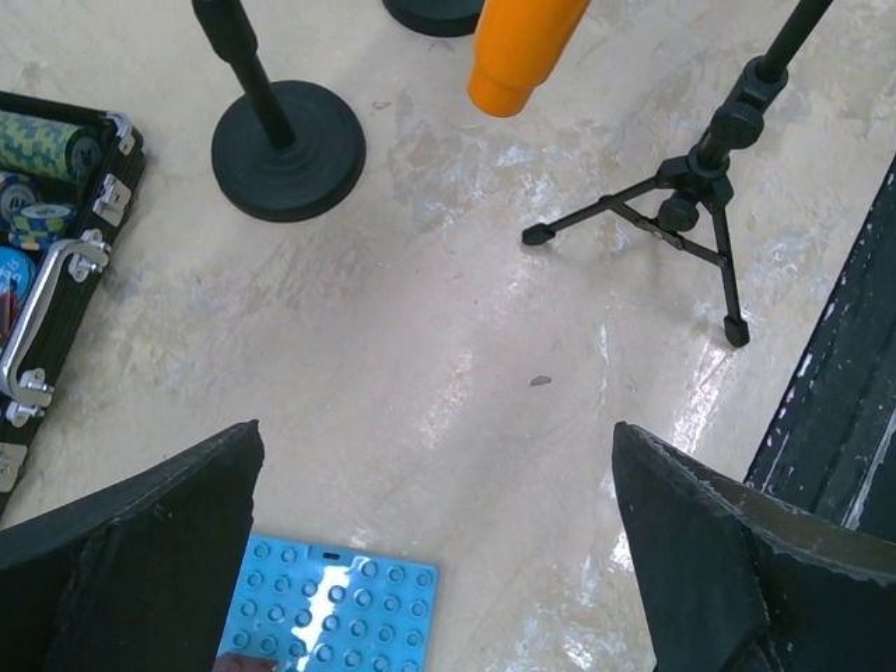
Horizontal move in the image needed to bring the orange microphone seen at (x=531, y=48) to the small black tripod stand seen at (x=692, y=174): right.
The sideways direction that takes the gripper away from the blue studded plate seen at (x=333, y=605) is right.
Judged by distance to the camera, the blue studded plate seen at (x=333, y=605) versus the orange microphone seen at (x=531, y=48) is farther.
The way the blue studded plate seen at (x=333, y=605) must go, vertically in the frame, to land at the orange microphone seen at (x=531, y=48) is up.
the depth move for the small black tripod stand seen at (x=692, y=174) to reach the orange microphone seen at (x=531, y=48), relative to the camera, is closer
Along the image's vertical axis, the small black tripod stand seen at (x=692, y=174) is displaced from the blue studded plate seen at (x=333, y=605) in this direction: up.
